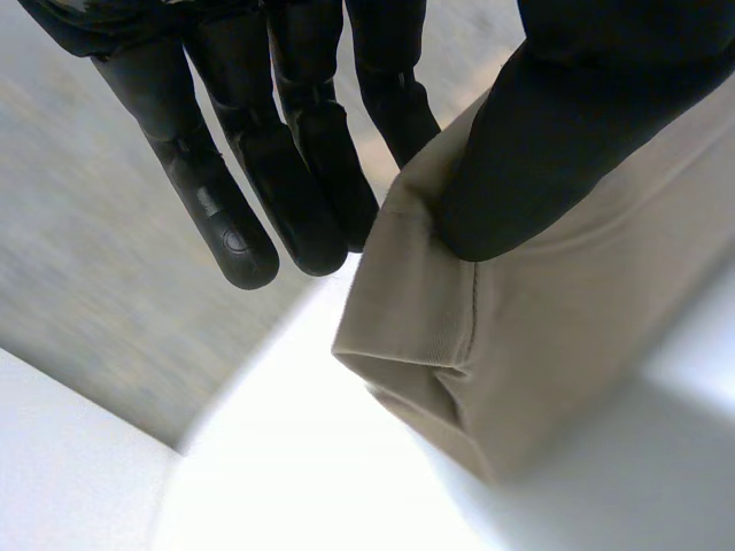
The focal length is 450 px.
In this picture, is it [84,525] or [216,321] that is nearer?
[84,525]

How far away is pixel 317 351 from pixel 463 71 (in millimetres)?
459

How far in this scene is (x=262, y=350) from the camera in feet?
2.198

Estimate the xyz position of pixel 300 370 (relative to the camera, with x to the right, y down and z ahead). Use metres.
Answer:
(-0.081, 0.108, 0.537)

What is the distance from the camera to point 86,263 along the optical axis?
58.9 centimetres

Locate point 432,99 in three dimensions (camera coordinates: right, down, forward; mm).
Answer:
(94, -265, 660)

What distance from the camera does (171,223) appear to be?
0.605m

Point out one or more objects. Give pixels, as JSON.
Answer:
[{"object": "tan cloth", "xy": [541, 344]}]

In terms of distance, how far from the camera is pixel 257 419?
535 millimetres

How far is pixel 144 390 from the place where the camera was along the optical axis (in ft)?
2.098

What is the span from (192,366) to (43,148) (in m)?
0.338

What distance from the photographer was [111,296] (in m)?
0.605

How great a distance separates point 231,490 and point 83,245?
1.215 ft

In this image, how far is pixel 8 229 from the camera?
0.560 meters

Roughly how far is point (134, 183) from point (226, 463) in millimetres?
373

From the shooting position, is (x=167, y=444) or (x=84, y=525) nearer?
(x=84, y=525)

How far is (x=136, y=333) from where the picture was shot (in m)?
0.621
